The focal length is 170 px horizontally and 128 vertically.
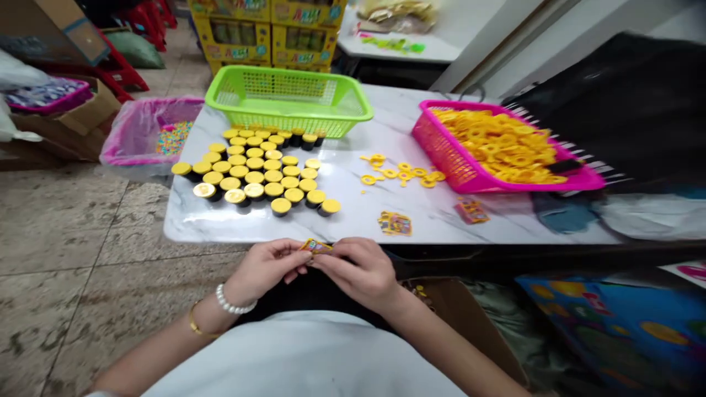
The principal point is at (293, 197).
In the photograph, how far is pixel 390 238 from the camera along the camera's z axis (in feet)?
1.01

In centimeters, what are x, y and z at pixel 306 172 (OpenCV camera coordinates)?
(2.3, -6.1, 31.2)

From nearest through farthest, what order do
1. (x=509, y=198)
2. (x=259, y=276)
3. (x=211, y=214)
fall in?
1. (x=259, y=276)
2. (x=211, y=214)
3. (x=509, y=198)

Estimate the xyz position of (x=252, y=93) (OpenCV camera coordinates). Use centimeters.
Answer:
(-11.7, -39.3, 48.9)

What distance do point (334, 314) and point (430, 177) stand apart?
0.42 m

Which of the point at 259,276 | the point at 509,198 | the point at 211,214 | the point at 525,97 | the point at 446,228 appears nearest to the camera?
the point at 259,276

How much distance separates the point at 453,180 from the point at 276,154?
0.40 metres

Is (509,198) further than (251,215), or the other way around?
(509,198)

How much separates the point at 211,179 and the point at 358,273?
277mm

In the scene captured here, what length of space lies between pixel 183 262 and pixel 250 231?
2.862 ft

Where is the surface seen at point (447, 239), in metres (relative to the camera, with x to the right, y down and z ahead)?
(0.288, 0.101, 0.322)

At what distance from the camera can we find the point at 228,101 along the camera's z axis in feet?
1.56

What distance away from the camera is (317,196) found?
0.29m

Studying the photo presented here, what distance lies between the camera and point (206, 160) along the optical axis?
30.4 centimetres

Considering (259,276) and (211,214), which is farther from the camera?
(211,214)

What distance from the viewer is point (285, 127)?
0.39 meters

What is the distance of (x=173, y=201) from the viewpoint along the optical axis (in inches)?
11.90

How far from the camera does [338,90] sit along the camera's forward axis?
484 millimetres

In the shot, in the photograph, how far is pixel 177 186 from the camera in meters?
0.32

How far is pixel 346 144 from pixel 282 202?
0.29m

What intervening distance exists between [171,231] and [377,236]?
13.74 inches

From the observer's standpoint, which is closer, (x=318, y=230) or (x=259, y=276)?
(x=259, y=276)

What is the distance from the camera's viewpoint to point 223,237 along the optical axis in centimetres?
28.1
